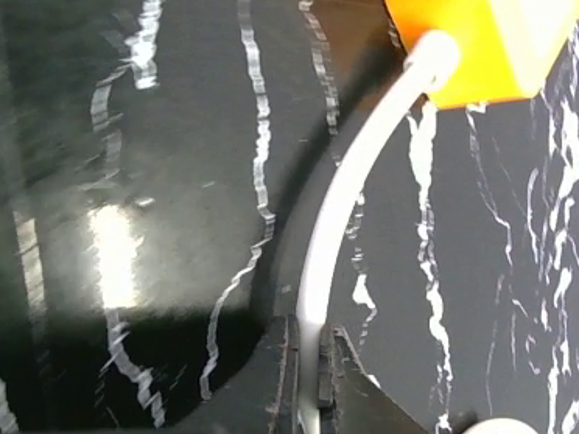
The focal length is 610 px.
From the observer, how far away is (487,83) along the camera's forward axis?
0.17m

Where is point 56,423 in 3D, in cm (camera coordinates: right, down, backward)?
(-4.4, 3.9, -11.3)

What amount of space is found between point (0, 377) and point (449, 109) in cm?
15.7

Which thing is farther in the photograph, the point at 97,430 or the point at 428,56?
the point at 428,56

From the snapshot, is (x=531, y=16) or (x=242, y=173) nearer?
(x=242, y=173)

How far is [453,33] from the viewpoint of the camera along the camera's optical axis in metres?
0.17

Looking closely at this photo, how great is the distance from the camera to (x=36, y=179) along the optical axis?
0.361 ft

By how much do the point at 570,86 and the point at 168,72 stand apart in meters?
0.21

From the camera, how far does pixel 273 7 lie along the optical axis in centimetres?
14.8

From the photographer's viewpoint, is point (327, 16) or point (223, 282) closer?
point (223, 282)

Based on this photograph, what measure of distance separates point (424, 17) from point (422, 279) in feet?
0.26

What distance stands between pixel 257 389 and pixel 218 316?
39mm

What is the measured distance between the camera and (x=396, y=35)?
0.597 feet

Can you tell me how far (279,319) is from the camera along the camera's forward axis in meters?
0.14

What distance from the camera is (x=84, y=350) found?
0.12 meters

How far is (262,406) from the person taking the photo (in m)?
0.10

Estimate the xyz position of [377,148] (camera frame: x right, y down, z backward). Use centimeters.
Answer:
(2.2, -1.7, -15.5)

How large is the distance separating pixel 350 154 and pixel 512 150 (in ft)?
0.38

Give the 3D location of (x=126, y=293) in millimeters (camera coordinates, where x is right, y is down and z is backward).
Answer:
(-33, 15, -123)

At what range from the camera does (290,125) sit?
15.3cm

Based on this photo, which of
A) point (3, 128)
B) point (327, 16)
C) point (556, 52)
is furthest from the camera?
point (556, 52)

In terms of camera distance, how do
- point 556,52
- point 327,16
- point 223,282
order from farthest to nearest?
point 556,52, point 327,16, point 223,282
